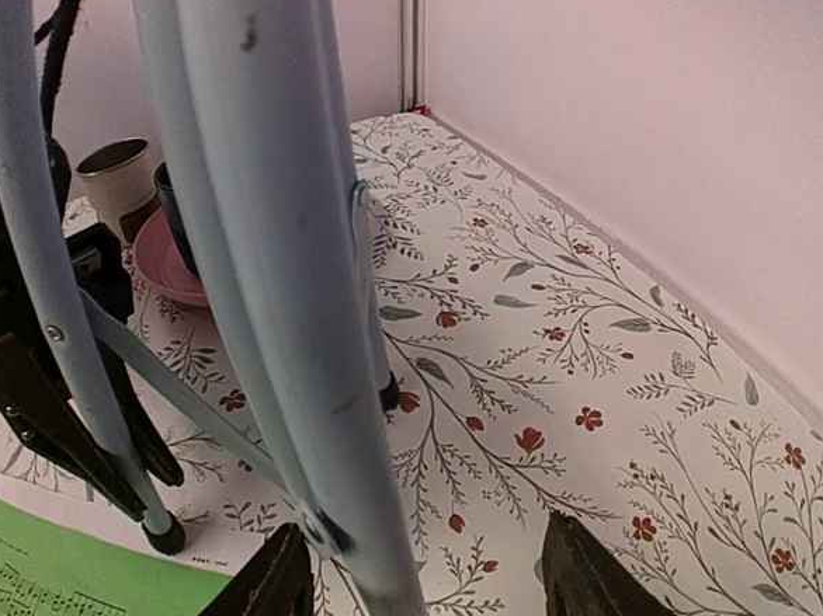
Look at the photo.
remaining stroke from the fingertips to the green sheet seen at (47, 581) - 2.7 cm
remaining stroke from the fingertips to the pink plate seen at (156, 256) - 28.3 cm
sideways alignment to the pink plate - left by 22.5 cm
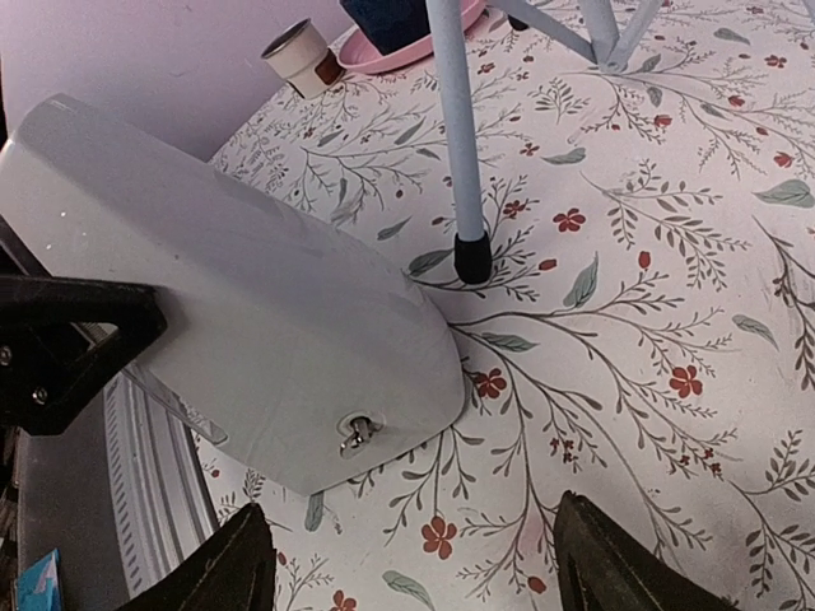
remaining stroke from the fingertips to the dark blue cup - 40.3 cm
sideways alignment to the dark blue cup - left by 1.8 cm
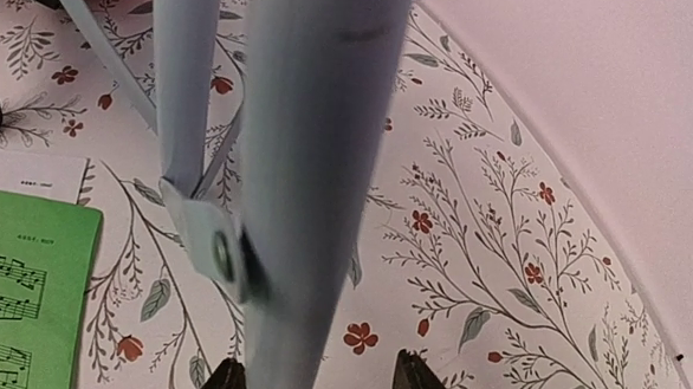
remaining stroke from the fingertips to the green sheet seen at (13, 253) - 6.3 cm
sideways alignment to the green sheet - left by 15.0 cm
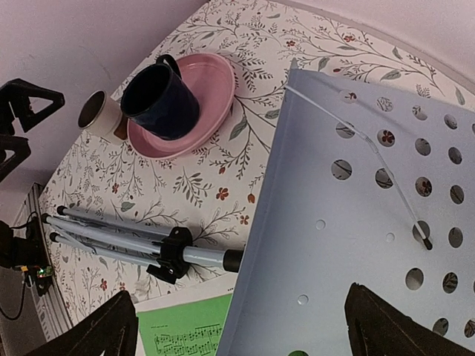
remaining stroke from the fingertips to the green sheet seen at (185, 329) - 10.1 cm
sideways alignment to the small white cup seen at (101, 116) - left by 22.0 cm
